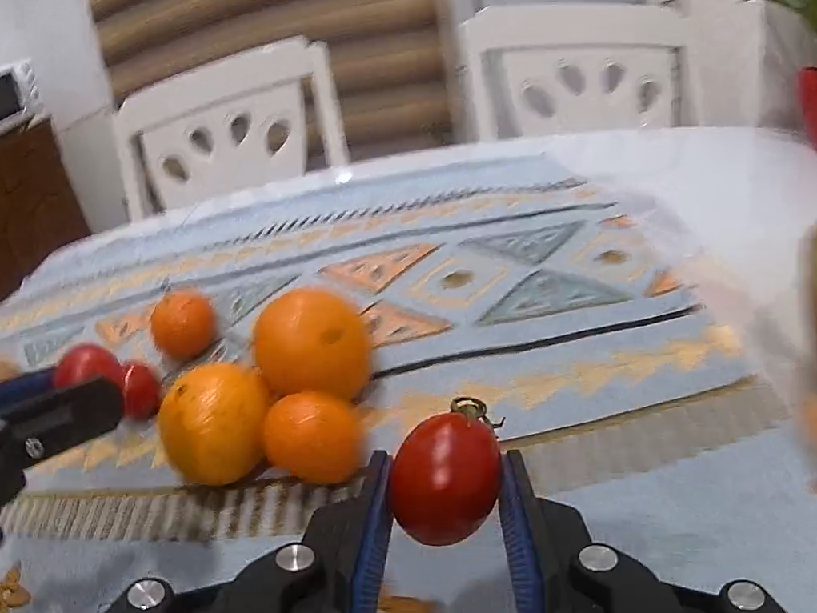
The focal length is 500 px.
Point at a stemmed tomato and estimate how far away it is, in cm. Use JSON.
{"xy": [445, 479], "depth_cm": 10.4}
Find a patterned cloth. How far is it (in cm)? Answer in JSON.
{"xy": [522, 286], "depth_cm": 28.7}
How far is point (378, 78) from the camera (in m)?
1.579
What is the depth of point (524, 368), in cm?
23.8
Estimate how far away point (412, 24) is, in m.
1.468
